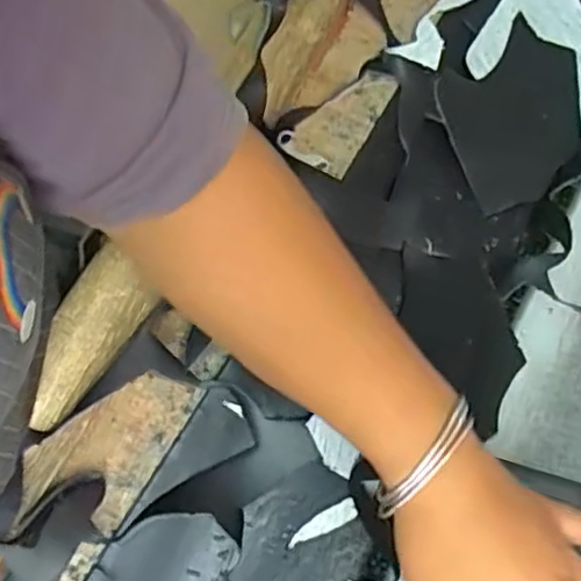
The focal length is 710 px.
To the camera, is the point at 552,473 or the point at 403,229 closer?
the point at 552,473

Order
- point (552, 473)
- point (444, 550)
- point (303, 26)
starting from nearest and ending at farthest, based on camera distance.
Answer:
point (444, 550) → point (552, 473) → point (303, 26)

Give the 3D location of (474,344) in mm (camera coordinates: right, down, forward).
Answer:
(110, 32, 422)

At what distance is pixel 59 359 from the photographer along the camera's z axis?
0.39 m

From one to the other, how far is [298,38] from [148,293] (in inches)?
7.38

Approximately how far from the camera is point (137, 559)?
0.40m

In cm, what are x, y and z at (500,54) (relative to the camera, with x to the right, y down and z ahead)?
(14.8, -16.6, 49.4)

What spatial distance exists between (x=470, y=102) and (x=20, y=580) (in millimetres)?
403

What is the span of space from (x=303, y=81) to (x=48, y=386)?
0.25m

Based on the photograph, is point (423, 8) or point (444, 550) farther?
point (423, 8)

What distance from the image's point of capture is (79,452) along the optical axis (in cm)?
41.5

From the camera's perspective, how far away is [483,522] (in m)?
0.33

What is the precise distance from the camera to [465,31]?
506 mm

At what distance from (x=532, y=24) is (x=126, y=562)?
1.464 ft

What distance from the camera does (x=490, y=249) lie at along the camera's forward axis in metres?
0.47

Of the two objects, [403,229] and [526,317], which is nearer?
[526,317]

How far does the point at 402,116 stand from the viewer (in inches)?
19.00

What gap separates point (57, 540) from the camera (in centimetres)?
38.3

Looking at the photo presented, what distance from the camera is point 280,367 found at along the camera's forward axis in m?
0.34

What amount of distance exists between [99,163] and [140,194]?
0.87 inches

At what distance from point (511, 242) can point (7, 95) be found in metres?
0.33

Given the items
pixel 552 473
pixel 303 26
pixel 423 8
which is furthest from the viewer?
pixel 423 8

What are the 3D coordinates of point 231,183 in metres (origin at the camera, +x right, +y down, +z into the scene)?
(-0.027, -0.050, 0.331)
